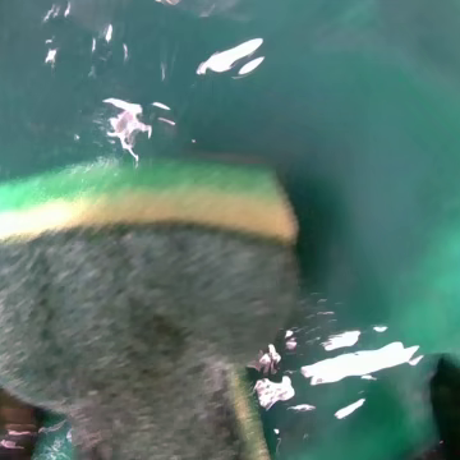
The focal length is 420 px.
| side shift to align with the sponge | left 1.6cm |
| wrist image vertical delta from the gripper axis to the sponge | up 4.1cm |
| the sponge distance from viewpoint | 6.1cm |
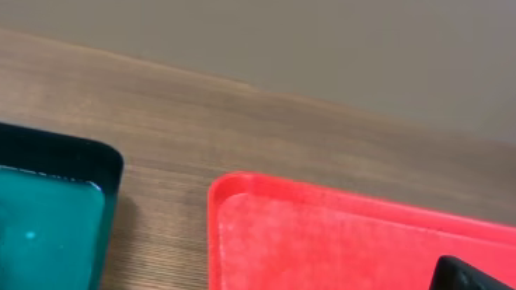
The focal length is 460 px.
| side shift to align with the red tray located at [326, 252] | right 9.9cm |
| the dark green tray located at [17, 184] distance from viewpoint | 34.2cm |
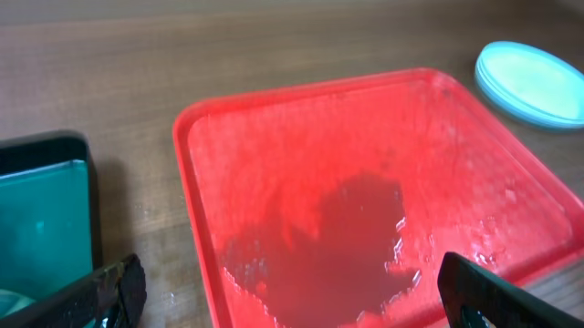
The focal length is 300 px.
| side shift to align with the red tray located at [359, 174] | right 7.5cm |
| the red tray distance from viewpoint | 32.8cm |
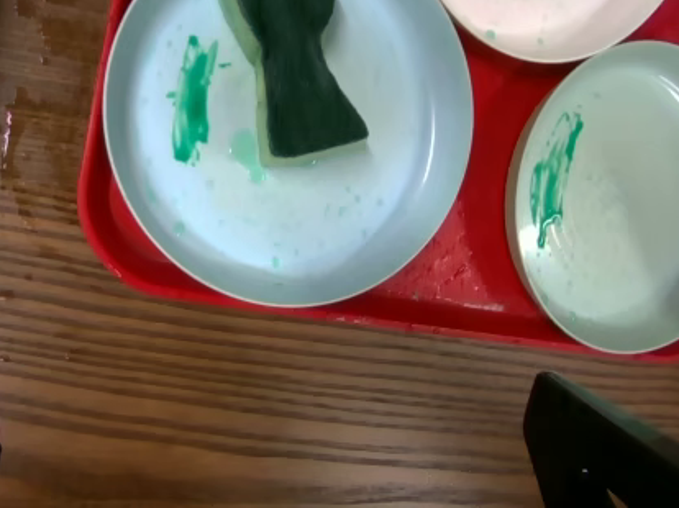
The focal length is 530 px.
| side shift to align with the red tray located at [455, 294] | right 11.2cm |
| the white plate located at [291, 238] distance from viewpoint | 27.4cm |
